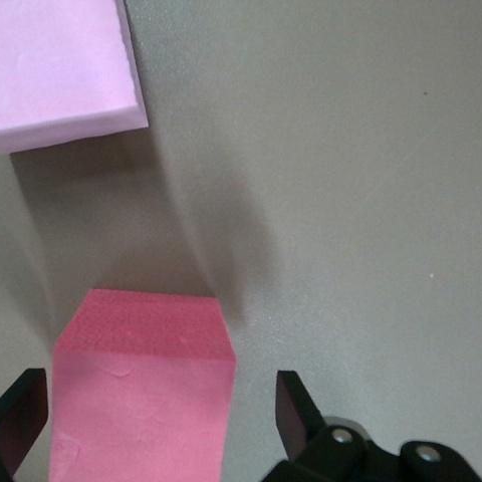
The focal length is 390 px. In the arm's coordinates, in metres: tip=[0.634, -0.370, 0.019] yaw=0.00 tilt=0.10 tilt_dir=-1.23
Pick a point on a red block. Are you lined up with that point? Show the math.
Red block: at (144, 392)
Spot straight below the gripper: (161, 392)
Gap right in the image ≈ -0.004 m
Gap up in the image ≈ 0.020 m
Image right, in the arm's axes = (cos(yaw), sin(yaw)) = (cos(0.00), sin(0.00)) = (1.000, 0.000)
Image up, in the arm's axes = (-sin(yaw), cos(yaw)) = (0.000, 1.000)
Move = gap right × image right + gap up × image up = -0.004 × (1.000, 0.000) + 0.020 × (0.000, 1.000) = (-0.004, 0.020) m
New position = tip + move = (0.634, -0.370) + (-0.004, 0.020) = (0.630, -0.350) m
Distance to move = √((-0.004)² + 0.020²) = 0.02040 m
Lined up (within 0.02 m)? 0.02040 ≥ 0.02, so no
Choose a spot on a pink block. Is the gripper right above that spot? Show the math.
Pink block: at (12, 64)
Spot straight below the gripper: (161, 392)
Gap right in the image ≈ -0.036 m
Gap up in the image ≈ 0.121 m
Image right, in the arm's axes = (cos(yaw), sin(yaw)) = (cos(0.00), sin(0.00)) = (1.000, 0.000)
Image up, in the arm's axes = (-sin(yaw), cos(yaw)) = (0.000, 1.000)
Move = gap right × image right + gap up × image up = -0.036 × (1.000, 0.000) + 0.121 × (0.000, 1.000) = (-0.036, 0.121) m
New position = tip + move = (0.634, -0.370) + (-0.036, 0.121) = (0.598, -0.249) m
Distance to move = √((-0.036)² + 0.121²) = 0.126 m
Lined up (within 0.02 m)? 0.126 ≥ 0.02, so no
